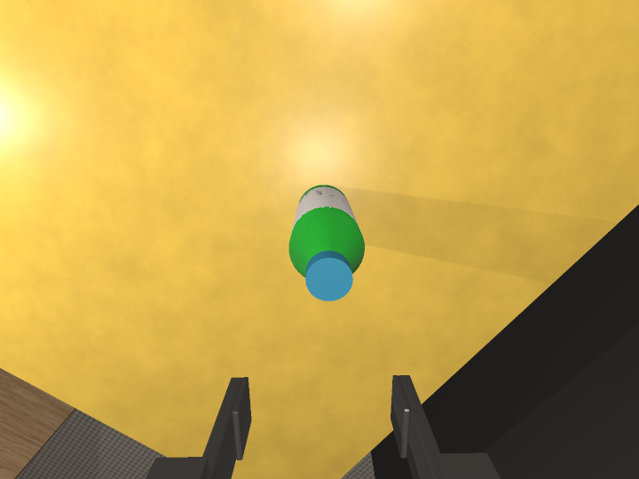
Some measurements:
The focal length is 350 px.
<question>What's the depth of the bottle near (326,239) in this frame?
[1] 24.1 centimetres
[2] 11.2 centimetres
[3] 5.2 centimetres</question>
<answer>1</answer>
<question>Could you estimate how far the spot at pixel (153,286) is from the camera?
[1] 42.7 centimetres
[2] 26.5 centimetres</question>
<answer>1</answer>
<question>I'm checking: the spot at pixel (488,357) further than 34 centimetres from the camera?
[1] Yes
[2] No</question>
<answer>1</answer>
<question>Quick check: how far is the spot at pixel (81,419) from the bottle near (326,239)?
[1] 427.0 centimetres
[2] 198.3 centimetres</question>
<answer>2</answer>
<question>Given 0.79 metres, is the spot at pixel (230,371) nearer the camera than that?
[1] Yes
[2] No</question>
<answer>1</answer>
